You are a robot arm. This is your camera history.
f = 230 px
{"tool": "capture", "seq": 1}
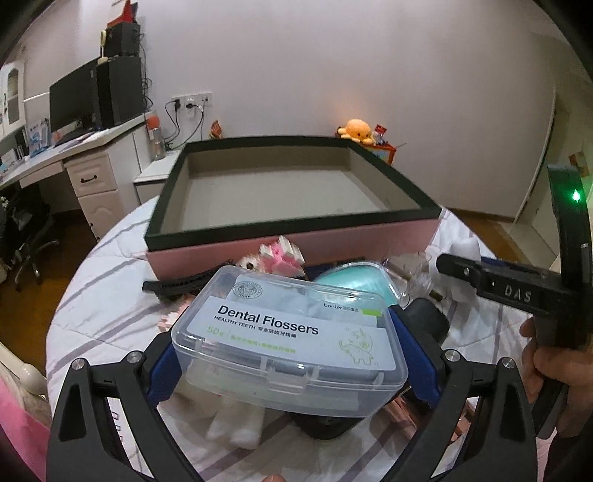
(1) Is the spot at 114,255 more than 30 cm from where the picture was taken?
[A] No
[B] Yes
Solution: A
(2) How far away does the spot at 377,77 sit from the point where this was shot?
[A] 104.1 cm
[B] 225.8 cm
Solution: A
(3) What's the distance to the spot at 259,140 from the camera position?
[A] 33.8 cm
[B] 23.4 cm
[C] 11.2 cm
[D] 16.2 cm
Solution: A
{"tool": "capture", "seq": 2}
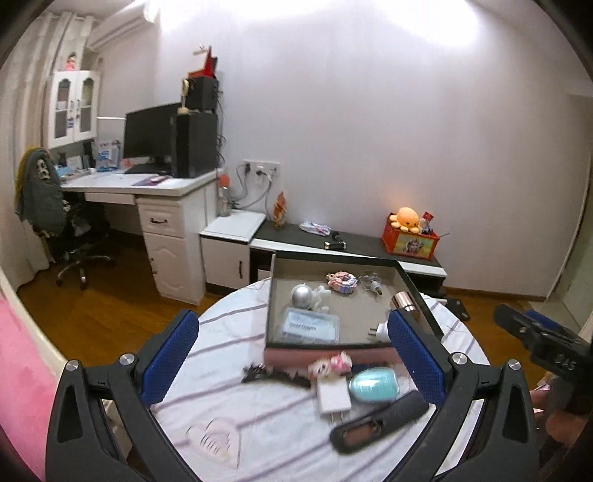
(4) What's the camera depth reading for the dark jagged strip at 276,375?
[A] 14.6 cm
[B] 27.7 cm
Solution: B
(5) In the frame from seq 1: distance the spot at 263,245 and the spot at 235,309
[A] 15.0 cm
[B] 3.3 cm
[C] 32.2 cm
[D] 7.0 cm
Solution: D
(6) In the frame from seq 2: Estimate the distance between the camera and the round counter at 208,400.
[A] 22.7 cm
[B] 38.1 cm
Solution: A
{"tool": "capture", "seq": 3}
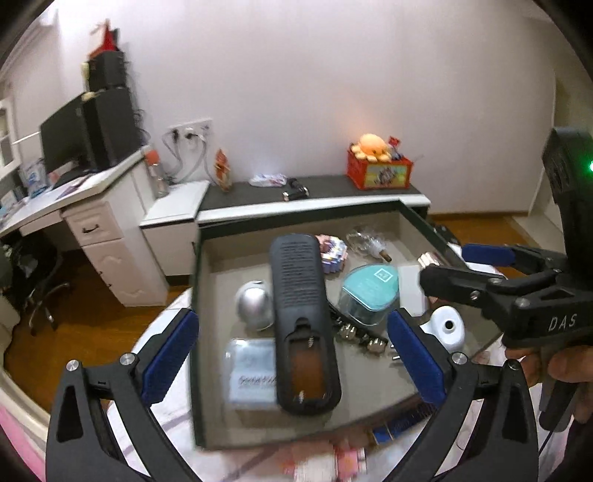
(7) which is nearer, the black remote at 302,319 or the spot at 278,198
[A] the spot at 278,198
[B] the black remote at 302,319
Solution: B
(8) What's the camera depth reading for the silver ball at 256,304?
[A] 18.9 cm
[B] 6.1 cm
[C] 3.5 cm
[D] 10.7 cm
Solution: A
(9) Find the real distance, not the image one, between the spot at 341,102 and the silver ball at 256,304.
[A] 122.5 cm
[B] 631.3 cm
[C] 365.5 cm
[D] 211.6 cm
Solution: A
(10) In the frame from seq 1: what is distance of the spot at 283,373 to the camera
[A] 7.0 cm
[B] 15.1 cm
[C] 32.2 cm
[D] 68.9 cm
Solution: A
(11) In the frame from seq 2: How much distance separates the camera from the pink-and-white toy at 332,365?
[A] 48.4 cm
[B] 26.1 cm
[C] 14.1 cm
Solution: B
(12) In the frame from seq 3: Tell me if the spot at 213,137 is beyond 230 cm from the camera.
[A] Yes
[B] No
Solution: B
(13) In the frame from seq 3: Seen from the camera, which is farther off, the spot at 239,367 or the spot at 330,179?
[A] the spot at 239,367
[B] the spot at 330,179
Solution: B
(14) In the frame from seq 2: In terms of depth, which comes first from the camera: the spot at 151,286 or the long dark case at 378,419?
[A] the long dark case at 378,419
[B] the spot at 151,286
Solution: A
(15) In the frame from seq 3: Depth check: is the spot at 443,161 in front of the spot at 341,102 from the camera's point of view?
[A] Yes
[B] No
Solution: B
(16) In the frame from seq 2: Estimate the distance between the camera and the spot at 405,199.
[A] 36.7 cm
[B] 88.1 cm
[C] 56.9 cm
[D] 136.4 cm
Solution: D
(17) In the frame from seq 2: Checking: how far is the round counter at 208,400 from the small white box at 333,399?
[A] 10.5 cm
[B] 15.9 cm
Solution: B
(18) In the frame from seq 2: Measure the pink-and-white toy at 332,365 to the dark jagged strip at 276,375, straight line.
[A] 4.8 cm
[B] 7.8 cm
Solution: B
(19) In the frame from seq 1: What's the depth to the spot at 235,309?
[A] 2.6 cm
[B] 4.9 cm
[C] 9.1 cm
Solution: C
